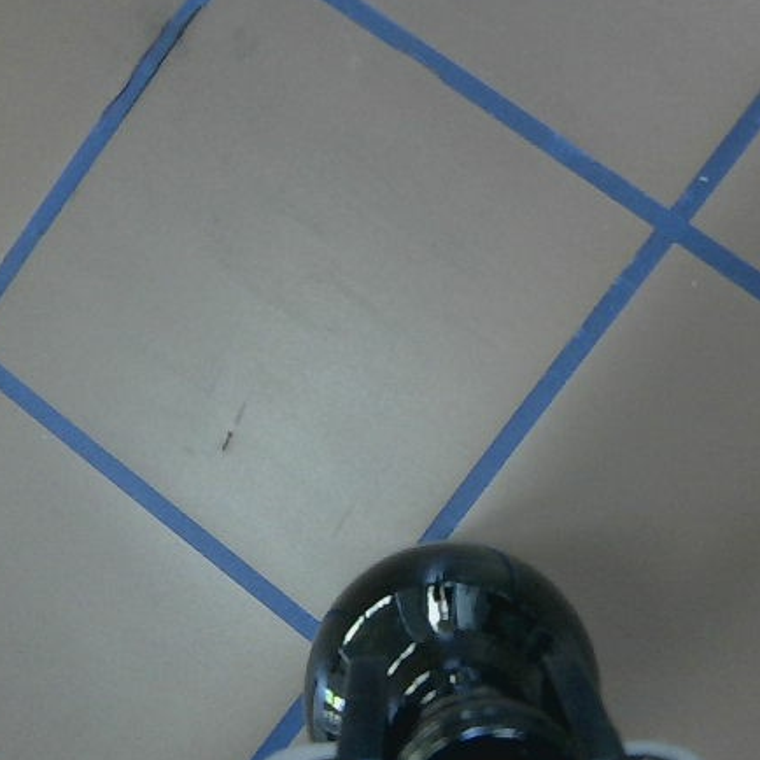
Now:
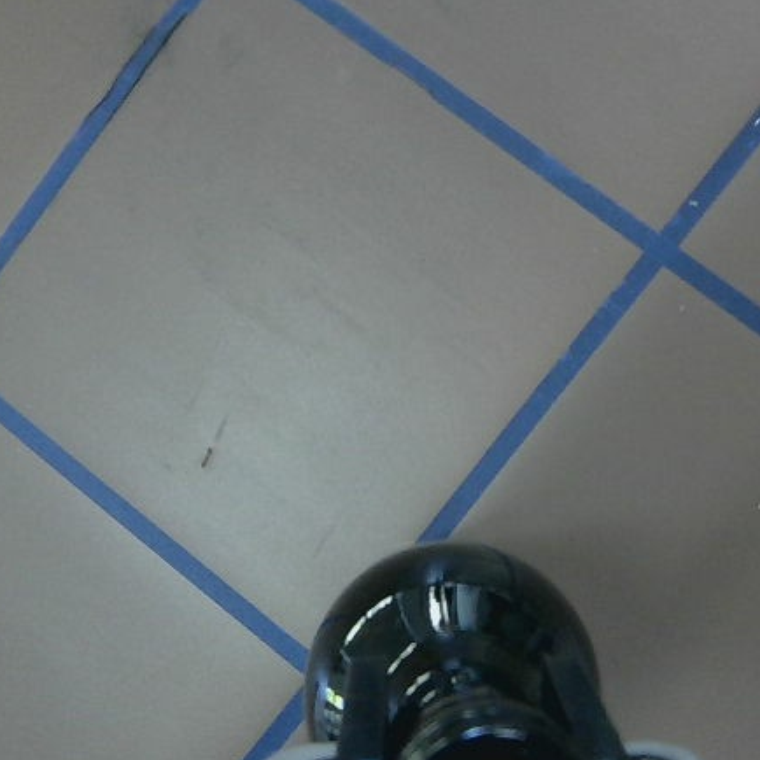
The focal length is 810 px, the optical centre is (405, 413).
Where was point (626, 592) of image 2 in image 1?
[643, 567]
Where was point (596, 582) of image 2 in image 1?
[613, 557]
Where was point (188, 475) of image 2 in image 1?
[209, 459]
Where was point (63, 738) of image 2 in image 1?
[91, 718]
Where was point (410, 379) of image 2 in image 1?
[425, 359]
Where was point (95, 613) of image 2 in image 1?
[120, 595]
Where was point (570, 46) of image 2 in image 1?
[578, 27]
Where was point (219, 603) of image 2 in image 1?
[241, 583]
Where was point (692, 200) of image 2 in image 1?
[702, 176]
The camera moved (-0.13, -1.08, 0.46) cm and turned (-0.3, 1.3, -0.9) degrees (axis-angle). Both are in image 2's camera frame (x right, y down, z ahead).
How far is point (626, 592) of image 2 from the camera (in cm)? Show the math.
In image 1: (643, 567)
Lens distortion: small
With the camera's turn undone = (643, 567) rotated by (0.3, -1.3, 0.9) degrees = (621, 565)
Disparity in y = 565 - 592 = -27 px
Pixels from centre = 565 - 413 = 152 px
Depth = (focal length × move down - pixels from centre × move ahead) / disparity = (810 × (-1.08) - 152 × 0.46) / (-27) = (-874.8 - 69.92) / (-27) = -944.72 / (-27) = 35.0 cm
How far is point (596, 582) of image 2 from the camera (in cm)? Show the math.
In image 1: (613, 557)
Lens distortion: small
With the camera's turn undone = (613, 557) rotated by (0.3, -1.3, 0.9) degrees = (591, 555)
Disparity in y = 555 - 582 = -27 px
Pixels from centre = 555 - 413 = 142 px
Depth = (focal length × move down - pixels from centre × move ahead) / disparity = (810 × (-1.08) - 142 × 0.46) / (-27) = (-874.8 - 65.32) / (-27) = -940.12 / (-27) = 34.8 cm
